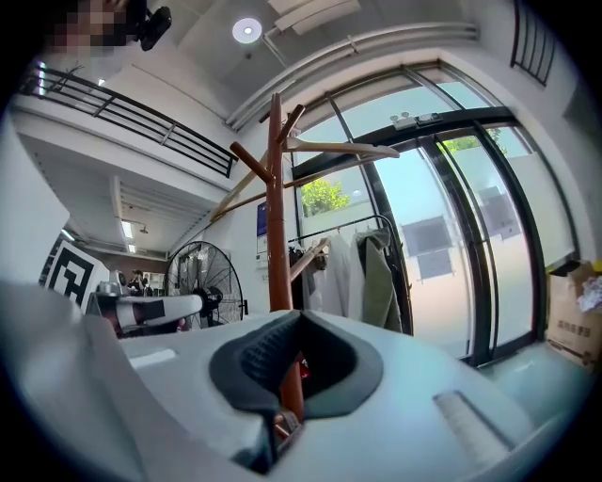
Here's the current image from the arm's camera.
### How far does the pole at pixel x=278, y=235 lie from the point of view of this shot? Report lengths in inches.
8.1 in

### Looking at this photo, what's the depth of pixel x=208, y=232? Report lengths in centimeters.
266.0 cm

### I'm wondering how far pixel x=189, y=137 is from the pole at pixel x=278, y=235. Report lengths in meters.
3.162 m

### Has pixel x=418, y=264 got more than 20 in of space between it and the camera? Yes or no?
yes

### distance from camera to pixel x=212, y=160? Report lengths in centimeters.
215.6 cm

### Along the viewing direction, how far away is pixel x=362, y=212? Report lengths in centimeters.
141.9 cm

